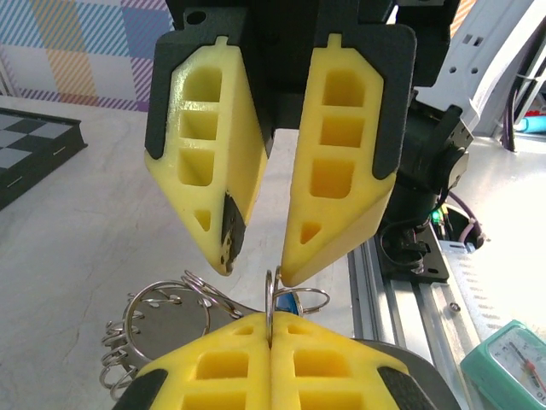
proximity winner the surface at (453, 328) vs the surface at (355, 151): surface at (355, 151)
distance from the surface at (355, 151) to the surface at (496, 75) (cm): 31.2
distance between the surface at (390, 47) and the surface at (330, 315) (cm): 27.1
